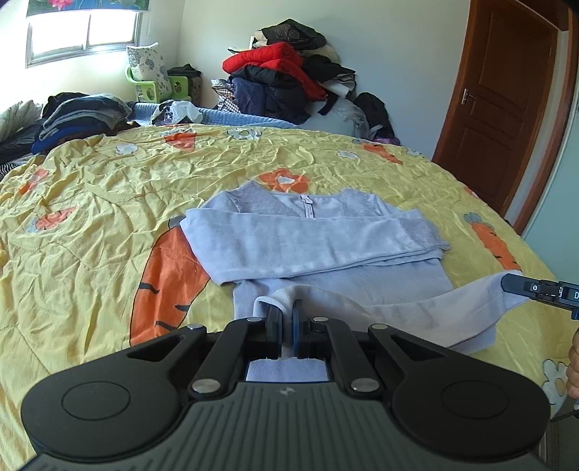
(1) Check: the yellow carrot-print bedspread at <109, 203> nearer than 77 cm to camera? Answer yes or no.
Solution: yes
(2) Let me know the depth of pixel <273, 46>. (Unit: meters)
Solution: 1.351 m
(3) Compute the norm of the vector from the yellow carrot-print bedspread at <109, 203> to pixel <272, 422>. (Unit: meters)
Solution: 0.437 m
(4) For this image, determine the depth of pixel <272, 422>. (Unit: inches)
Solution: 1.9 in
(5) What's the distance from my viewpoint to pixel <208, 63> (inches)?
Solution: 86.3 in
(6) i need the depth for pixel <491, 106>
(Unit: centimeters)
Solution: 153.5 cm
